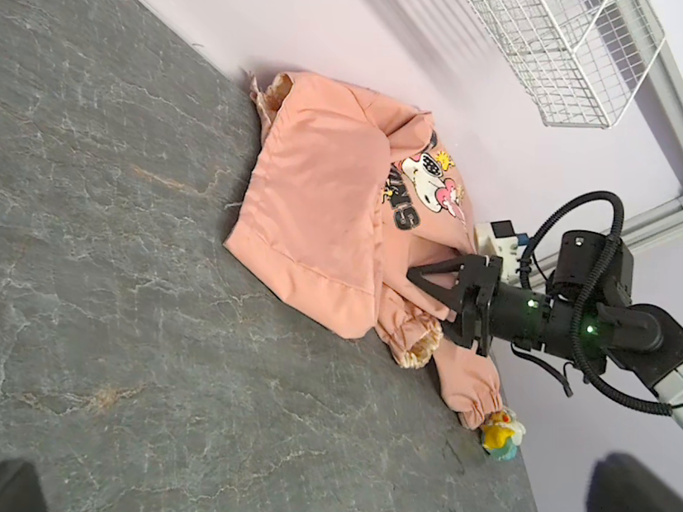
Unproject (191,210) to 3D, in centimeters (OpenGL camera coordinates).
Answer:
(-12.8, 3.8, -46.4)

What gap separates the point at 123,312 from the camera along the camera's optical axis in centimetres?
37.1

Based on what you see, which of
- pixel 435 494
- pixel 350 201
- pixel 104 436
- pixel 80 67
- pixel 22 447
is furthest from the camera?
pixel 435 494

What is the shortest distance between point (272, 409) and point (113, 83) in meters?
0.28

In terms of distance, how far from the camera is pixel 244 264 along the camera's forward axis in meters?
0.50

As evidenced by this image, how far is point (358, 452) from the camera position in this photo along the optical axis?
1.751 ft

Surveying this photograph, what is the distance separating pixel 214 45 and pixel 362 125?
19.1 cm

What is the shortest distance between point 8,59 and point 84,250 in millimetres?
139

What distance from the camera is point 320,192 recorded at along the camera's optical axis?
574mm

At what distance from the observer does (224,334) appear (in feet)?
1.46

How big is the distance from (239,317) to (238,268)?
0.140 feet

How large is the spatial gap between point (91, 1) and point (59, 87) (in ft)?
0.37

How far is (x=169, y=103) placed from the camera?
1.619 ft

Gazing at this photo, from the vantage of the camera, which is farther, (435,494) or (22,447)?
(435,494)

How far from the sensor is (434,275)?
649 millimetres

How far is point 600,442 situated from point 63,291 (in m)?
0.78

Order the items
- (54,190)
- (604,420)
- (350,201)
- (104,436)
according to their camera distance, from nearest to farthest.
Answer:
(104,436) → (54,190) → (350,201) → (604,420)

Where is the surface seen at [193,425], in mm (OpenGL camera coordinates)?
(-101, -104, -386)

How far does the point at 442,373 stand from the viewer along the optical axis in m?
0.70

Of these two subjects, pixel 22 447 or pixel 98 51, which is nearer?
pixel 22 447

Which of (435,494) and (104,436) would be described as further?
(435,494)

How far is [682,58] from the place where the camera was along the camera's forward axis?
0.68 metres

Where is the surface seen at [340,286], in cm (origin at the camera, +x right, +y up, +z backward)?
(-0.3, -2.5, -55.5)
